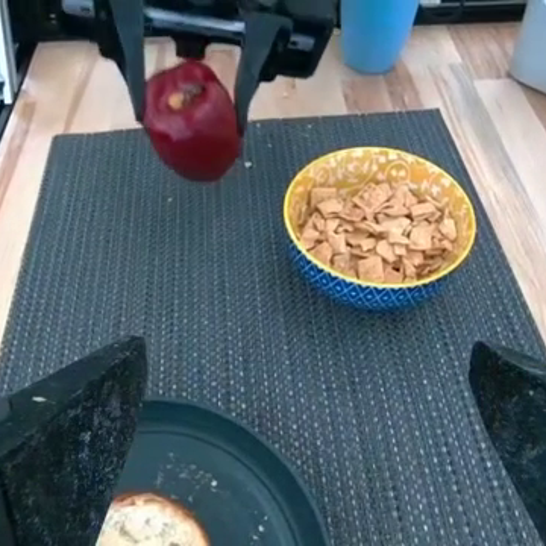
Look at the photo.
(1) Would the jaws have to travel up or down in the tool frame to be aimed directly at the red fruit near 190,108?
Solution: Up.
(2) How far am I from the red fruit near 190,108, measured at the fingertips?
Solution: About 23.1cm.
